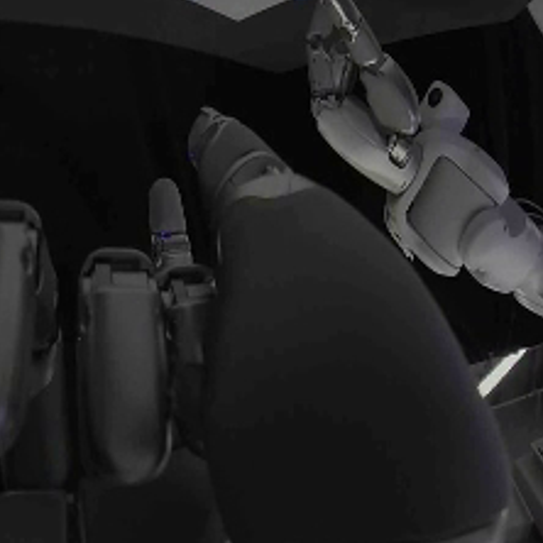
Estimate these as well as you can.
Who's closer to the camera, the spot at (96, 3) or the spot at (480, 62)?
The spot at (96, 3)

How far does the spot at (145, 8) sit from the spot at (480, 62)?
About 132.5 centimetres

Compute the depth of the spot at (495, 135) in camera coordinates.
About 112.4 centimetres

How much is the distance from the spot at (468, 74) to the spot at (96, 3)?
About 133.6 centimetres

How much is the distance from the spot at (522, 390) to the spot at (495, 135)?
About 236.0 centimetres

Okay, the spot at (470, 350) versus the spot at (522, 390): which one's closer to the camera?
The spot at (470, 350)

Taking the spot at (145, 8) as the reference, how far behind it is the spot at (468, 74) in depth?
About 78.1 centimetres

